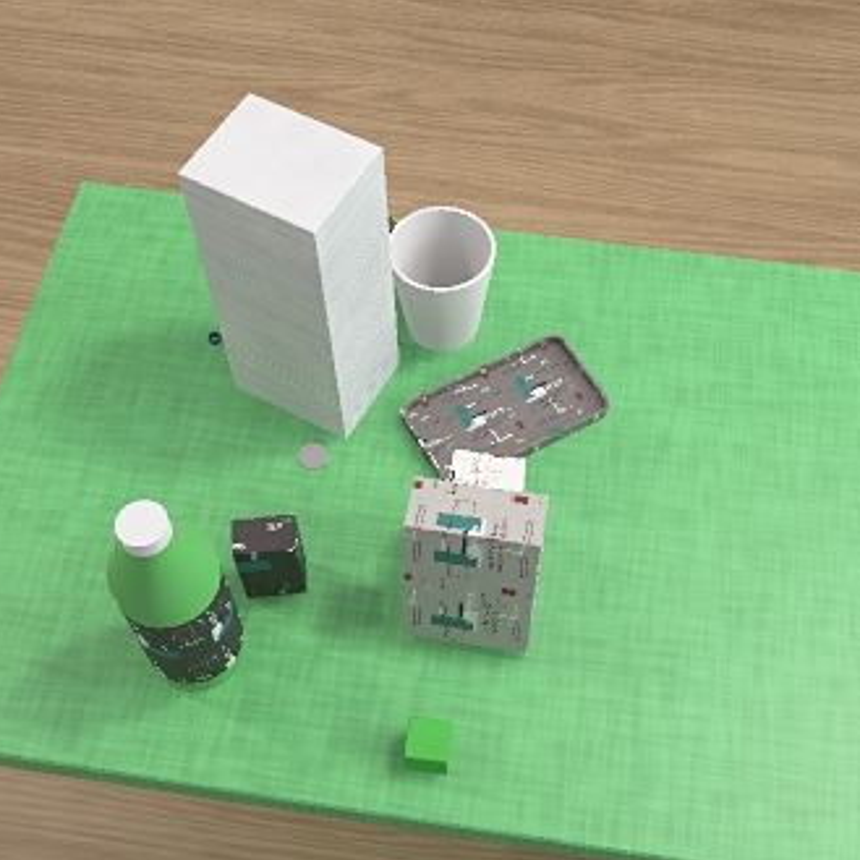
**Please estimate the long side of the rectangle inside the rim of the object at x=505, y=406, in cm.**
14.0 cm

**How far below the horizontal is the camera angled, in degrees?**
58°

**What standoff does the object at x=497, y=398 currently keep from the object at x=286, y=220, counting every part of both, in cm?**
2.6 cm

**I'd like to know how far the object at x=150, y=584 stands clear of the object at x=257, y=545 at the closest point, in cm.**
1.4 cm

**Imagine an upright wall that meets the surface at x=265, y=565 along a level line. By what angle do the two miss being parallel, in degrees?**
1°

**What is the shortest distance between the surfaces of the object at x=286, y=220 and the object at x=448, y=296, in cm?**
1.2 cm

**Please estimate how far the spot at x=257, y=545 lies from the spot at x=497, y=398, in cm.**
24.0 cm

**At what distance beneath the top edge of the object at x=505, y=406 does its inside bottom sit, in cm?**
0.9 cm

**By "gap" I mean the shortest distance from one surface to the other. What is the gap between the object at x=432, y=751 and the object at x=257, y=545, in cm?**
12.5 cm

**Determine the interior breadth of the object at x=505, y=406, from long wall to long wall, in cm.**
7.7 cm

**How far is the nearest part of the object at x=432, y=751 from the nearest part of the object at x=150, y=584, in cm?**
12.7 cm

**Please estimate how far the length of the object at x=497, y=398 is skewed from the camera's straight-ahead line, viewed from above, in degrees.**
63°

